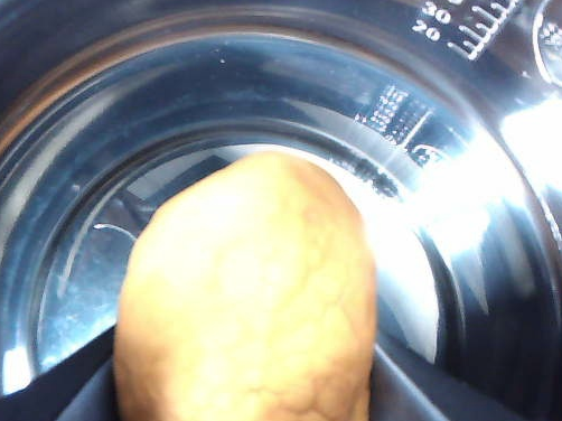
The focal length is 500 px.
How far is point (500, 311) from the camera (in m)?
0.145
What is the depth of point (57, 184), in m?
0.165
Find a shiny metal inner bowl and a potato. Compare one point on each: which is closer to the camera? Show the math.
Shiny metal inner bowl: pixel (2, 244), depth ≈ 16.1 cm
Potato: pixel (247, 338), depth ≈ 9.0 cm
Compare the depths: 9.0 < 16.1
Closer: potato
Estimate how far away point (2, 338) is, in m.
0.167
